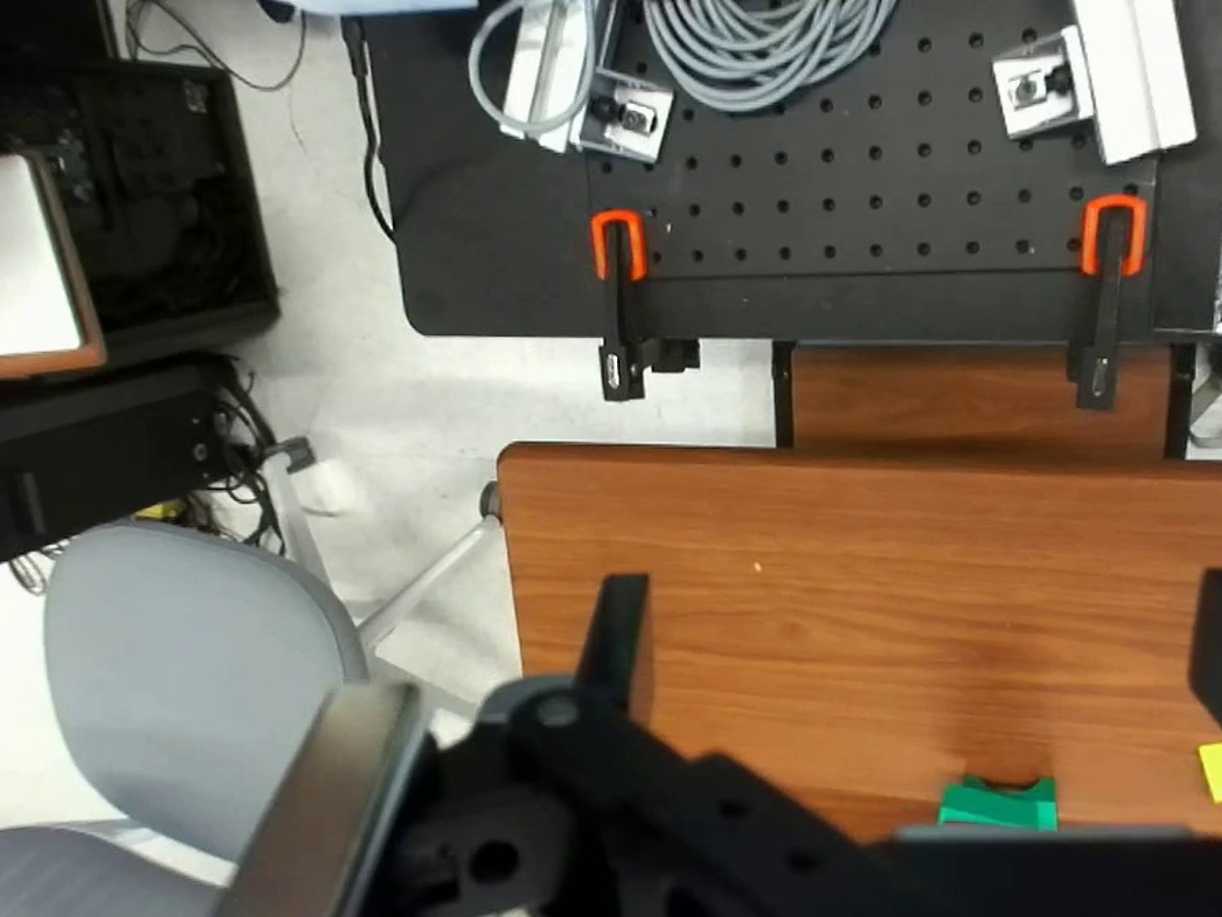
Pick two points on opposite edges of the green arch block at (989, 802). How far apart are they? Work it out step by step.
True span ≈ 7.5 cm
Edge pixels: (942, 801), (1056, 805)
Span in pixels = √((1056 − 942)² + (805 − 801)²) = 114 px
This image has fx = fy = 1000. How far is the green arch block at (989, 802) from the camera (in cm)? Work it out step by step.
Depth = focal length × true span / span in pixels = 1000 × 7.5 / 114 = 65.8 cm
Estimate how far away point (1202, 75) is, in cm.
48.5
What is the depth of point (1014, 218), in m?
0.522
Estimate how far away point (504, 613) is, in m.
1.646
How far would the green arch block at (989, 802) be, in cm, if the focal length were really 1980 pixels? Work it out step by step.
Depth = focal length × true span / span in pixels = 1980 × 7.5 / 114 = 130.3 cm
